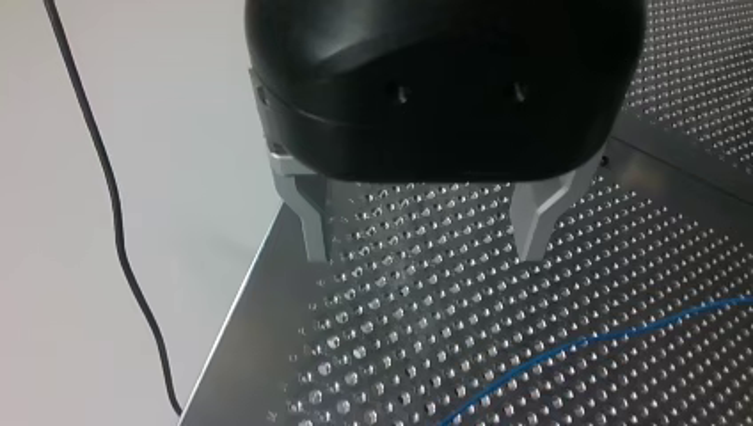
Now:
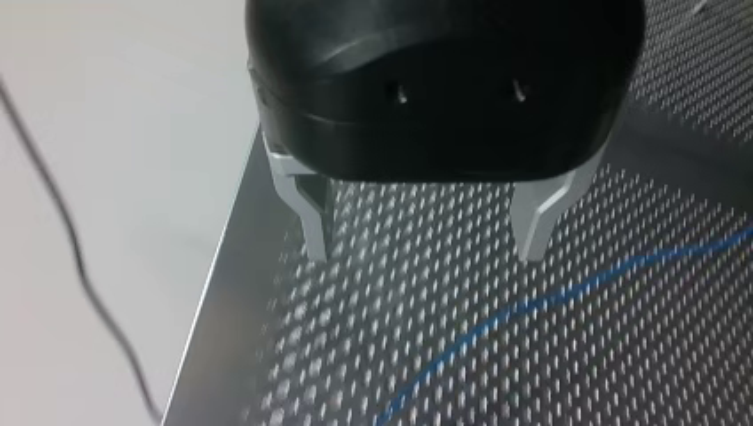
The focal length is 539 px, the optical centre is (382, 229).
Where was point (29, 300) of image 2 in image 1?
[58, 274]
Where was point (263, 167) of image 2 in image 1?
hidden
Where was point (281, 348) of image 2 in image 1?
[316, 355]
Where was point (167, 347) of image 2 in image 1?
[196, 339]
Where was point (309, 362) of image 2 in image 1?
[345, 373]
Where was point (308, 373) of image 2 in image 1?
[342, 385]
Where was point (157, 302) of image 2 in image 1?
[190, 290]
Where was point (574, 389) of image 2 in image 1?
out of view
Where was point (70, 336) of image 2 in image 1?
[96, 316]
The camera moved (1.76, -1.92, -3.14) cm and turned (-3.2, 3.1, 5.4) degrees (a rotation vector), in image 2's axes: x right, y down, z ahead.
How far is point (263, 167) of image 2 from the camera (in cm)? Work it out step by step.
Same point in image 1: hidden, so can't triangulate
Depth ~ 47.4 cm
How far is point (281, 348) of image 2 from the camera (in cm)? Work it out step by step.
Same point in image 1: (316, 355)
Lens distortion: small
Corrected for the turn = (316, 355) rotated by (3.2, -3.1, -5.4) degrees = (298, 331)
Shift in x = 298 - 281 = 17 px
Pixels from centre = 298 - 382 = -84 px
Depth = (focal length * move right - pixels from centre * move ahead) / shift = (539 * 1.76 - (-84) * (-3.14)) / 17 = (948.64 - 263.76) / 17 = 684.88 / 17 = 40.3 cm
